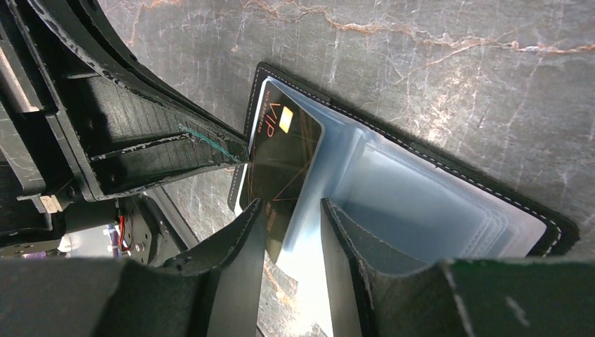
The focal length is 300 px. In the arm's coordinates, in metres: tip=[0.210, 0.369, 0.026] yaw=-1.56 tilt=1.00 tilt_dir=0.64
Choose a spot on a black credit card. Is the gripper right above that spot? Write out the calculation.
Black credit card: at (288, 133)
Where the gripper would land: (302, 202)
Offset right in the image ≈ -0.010 m
Offset up in the image ≈ 0.034 m
Image right, in the arm's axes = (cos(yaw), sin(yaw)) = (cos(-1.56), sin(-1.56)) = (0.011, -1.000)
Image up, in the arm's axes = (-sin(yaw), cos(yaw)) = (1.000, 0.011)
Move = offset right · image right + offset up · image up = -0.010 · (0.011, -1.000) + 0.034 · (1.000, 0.011) = (0.034, 0.010) m
Target = tip + move = (0.210, 0.369) + (0.034, 0.010) = (0.244, 0.379) m
Length of the move = √(0.034² + 0.010²) = 0.035 m
Lined up (within 0.02 m)? 0.035 ≥ 0.02, so no
